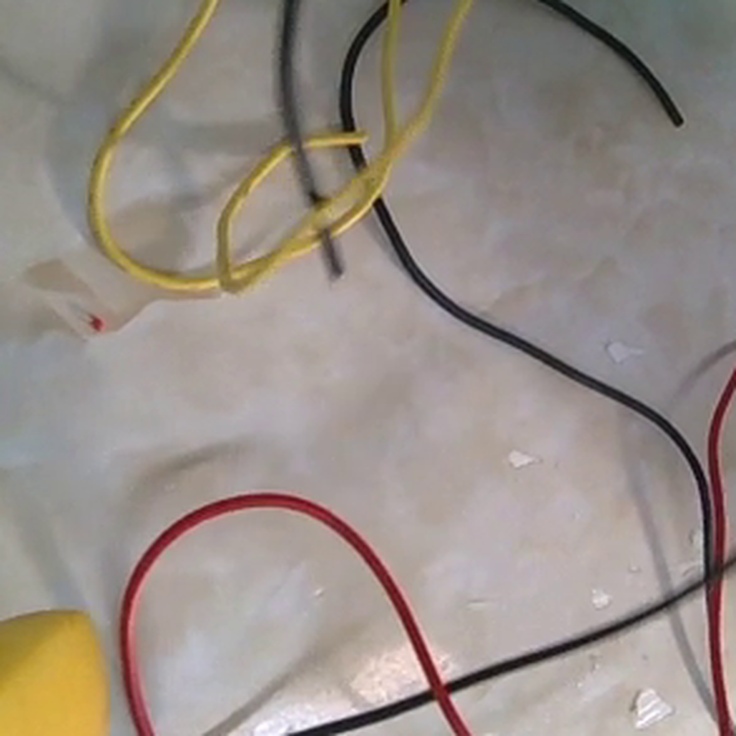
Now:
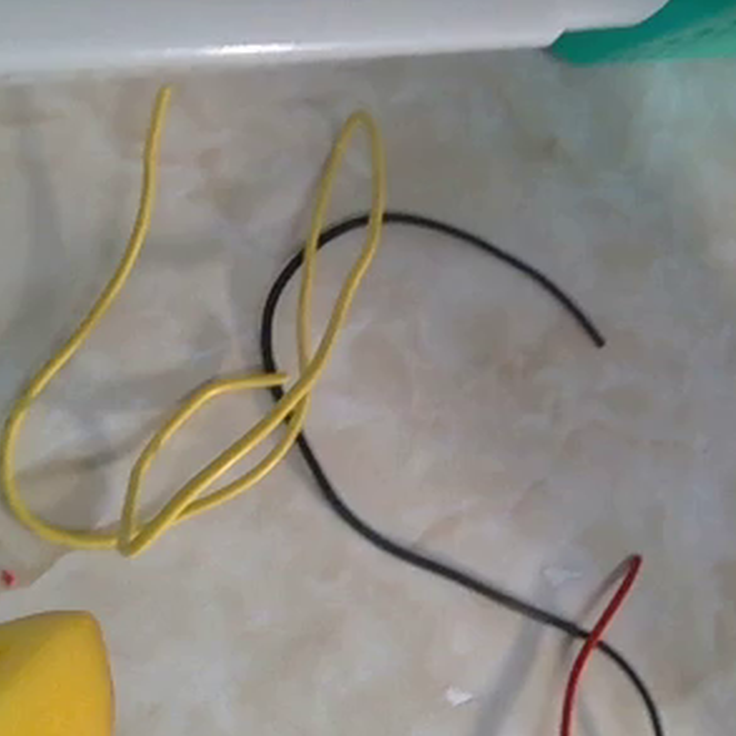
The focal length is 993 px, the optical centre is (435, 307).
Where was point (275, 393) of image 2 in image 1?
[353, 152]
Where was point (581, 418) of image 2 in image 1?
[654, 197]
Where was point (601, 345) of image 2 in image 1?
[679, 124]
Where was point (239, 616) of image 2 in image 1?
[317, 371]
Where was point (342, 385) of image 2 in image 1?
[422, 149]
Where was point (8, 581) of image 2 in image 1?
[97, 326]
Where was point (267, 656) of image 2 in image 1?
[343, 410]
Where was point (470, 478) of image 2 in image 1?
[543, 251]
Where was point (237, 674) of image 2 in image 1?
[314, 425]
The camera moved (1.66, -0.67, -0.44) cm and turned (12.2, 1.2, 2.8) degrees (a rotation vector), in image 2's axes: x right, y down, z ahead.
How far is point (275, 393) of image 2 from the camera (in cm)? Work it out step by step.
Same point in image 1: (353, 152)
Lens distortion: small
Corrected for the turn = (353, 152) rotated by (-12.2, -1.2, -2.8) degrees = (331, 369)
Disparity in x = 331 - 275 = 56 px
Pixels from centre = 331 - 435 = -104 px
Depth = (focal length * move right - pixels from centre * move ahead) / disparity = (993 * 1.66 - (-104) * (-0.44)) / 56 = (1648.38 - 45.76) / 56 = 1602.62 / 56 = 28.6 cm
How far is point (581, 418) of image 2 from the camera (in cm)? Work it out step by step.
Same point in image 1: (654, 197)
Lens distortion: small
Corrected for the turn = (654, 197) rotated by (-12.2, -1.2, -2.8) degrees = (631, 399)
Disparity in x = 631 - 581 = 50 px
Pixels from centre = 631 - 435 = 196 px
Depth = (focal length * move right - pixels from centre * move ahead) / disparity = (993 * 1.66 - 196 * (-0.44)) / 50 = (1648.38 - (-86.24)) / 50 = 1734.62 / 50 = 34.7 cm
